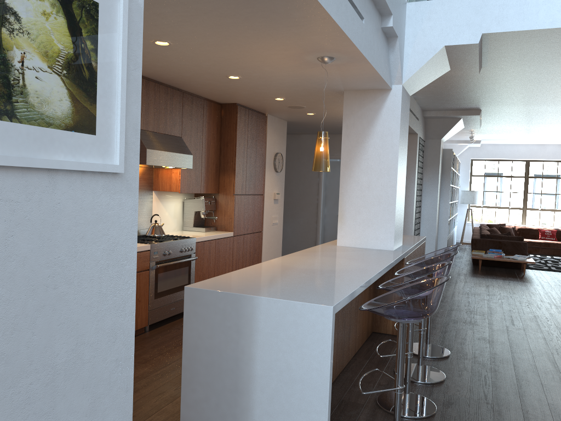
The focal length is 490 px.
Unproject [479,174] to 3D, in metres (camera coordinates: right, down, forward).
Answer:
(6.09, -1.12, 14.89)

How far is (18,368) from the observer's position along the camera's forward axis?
1.04 meters

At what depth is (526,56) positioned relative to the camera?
5.28 meters

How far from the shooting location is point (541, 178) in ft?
46.6

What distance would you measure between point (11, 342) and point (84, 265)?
0.79 feet

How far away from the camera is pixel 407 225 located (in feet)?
28.7

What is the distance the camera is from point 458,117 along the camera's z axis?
9125 mm

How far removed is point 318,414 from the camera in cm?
254

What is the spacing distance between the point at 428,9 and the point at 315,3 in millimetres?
2538

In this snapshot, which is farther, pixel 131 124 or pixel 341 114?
pixel 341 114

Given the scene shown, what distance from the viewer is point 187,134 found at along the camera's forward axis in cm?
553

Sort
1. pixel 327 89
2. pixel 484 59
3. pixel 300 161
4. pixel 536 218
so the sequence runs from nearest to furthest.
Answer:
pixel 327 89 → pixel 484 59 → pixel 300 161 → pixel 536 218

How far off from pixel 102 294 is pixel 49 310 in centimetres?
17

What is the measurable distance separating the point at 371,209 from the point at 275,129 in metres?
2.73

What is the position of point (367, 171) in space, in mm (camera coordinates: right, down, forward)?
(903, -402, 5052)

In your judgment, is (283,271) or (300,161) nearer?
(283,271)

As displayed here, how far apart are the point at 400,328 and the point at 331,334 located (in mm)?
446

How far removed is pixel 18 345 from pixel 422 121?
29.2 feet

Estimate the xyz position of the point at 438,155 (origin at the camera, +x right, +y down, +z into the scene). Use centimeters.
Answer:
(315, -110, 973)

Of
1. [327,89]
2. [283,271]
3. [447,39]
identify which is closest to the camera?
[283,271]

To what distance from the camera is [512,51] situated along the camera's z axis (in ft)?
16.9

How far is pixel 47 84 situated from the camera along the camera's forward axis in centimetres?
106

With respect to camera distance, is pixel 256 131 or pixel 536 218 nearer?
pixel 256 131
